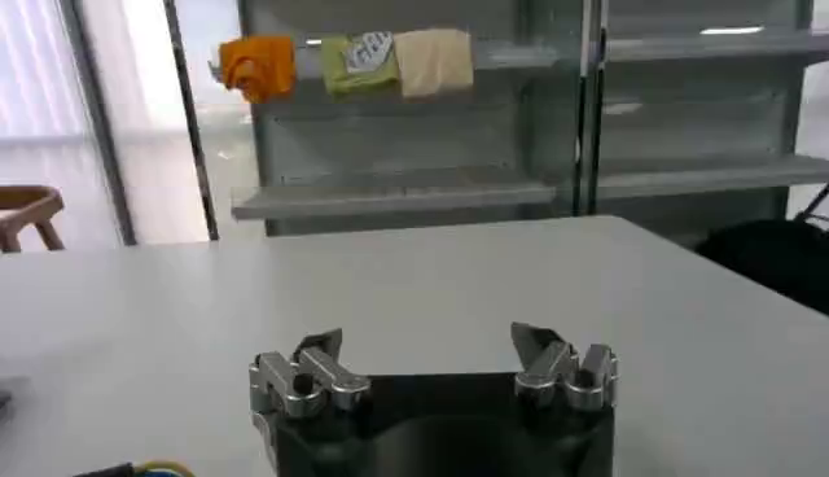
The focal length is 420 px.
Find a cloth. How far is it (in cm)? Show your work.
Position in the image: (433, 49)
Endpoints: (399, 66), (471, 56)
Apparent size = √((471 − 399)² + (66 − 56)²) = 73 px
Physical size ≈ 18.6 cm
Distance from the camera = focal length × physical size ÷ apparent size = 420 × 18.6 ÷ 73 = 107.0 cm
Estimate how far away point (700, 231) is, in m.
1.628
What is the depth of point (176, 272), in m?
0.505
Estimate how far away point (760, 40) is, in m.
1.125
